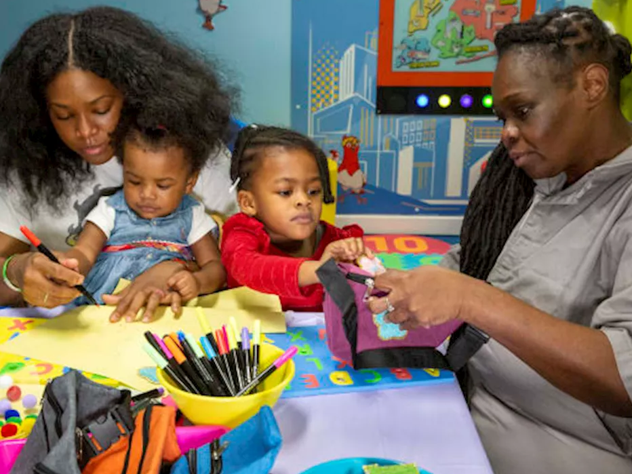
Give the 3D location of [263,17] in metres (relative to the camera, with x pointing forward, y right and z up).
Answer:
(4.10, -0.26, 1.10)

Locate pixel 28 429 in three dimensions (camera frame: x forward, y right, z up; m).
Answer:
(1.07, -0.38, -0.25)

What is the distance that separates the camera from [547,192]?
4.69ft

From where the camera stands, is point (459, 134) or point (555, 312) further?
point (459, 134)

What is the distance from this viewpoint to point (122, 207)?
1645 millimetres

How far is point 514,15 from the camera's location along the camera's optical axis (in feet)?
13.5

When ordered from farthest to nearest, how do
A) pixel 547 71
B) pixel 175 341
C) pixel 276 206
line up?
pixel 276 206
pixel 547 71
pixel 175 341

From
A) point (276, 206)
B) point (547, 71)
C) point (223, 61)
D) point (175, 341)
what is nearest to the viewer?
point (175, 341)

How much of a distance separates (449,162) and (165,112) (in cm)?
291

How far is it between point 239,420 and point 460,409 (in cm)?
33

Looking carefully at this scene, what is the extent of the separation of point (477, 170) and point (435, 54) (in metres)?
0.65

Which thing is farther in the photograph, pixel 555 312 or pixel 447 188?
pixel 447 188

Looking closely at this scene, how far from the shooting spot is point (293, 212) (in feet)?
5.28

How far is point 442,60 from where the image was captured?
414 cm

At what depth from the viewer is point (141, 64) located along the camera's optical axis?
161 centimetres

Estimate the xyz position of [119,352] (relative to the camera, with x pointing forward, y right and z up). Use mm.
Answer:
(1294, -313, -185)

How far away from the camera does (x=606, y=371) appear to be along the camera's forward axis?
3.66 ft

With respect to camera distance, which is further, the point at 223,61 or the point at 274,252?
the point at 223,61

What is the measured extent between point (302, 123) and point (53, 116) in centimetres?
273

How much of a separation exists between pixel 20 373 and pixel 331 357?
49cm

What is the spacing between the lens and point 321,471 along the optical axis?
2.95ft

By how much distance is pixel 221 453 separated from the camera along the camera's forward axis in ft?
2.96

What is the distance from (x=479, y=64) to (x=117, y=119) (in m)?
2.89
